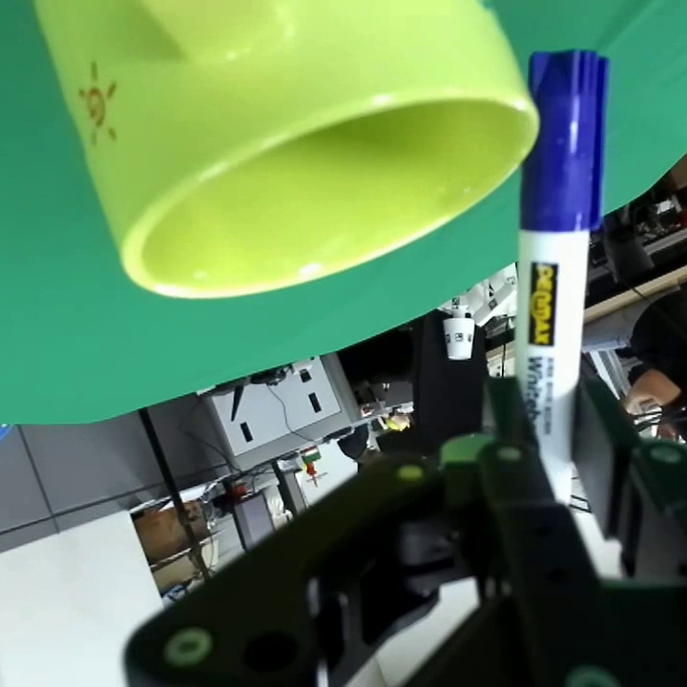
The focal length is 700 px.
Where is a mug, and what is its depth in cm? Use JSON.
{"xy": [269, 123], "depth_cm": 10.0}
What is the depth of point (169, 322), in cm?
51.1
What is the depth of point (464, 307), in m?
1.862
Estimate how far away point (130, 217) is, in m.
0.113
